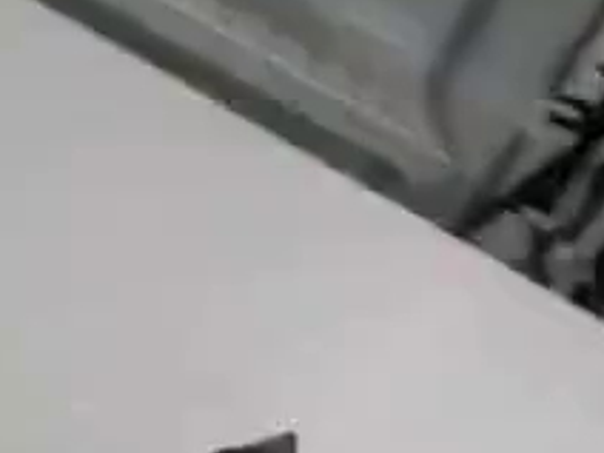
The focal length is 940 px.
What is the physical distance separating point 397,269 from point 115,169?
0.176m

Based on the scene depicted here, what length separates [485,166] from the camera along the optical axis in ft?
3.253

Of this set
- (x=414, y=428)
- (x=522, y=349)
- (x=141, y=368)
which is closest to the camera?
(x=141, y=368)

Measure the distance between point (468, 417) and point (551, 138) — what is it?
0.991 meters

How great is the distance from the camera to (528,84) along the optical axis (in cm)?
99.9

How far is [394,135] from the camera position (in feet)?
3.499

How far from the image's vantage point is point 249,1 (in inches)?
49.44

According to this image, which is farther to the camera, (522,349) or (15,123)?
(522,349)

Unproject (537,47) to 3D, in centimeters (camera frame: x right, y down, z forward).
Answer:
(26.6, -20.3, 103.7)

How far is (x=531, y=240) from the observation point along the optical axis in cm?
127.9

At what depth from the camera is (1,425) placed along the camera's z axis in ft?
1.008

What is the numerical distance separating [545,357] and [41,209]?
31.2cm

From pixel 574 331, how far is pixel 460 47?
77.9 cm

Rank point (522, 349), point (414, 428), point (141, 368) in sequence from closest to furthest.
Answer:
point (141, 368), point (414, 428), point (522, 349)

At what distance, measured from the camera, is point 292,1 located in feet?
4.457

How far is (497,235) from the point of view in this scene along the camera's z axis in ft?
4.777

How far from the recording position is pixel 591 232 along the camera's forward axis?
3.981 feet

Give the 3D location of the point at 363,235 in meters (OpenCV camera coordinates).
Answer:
(0.039, 0.005, 0.582)

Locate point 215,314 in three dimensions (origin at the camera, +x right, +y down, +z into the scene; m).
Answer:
(-0.036, 0.039, 0.422)

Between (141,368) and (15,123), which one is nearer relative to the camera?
(141,368)

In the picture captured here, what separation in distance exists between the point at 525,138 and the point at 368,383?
594mm

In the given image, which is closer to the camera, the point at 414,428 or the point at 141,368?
the point at 141,368

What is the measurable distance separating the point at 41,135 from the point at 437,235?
0.928ft
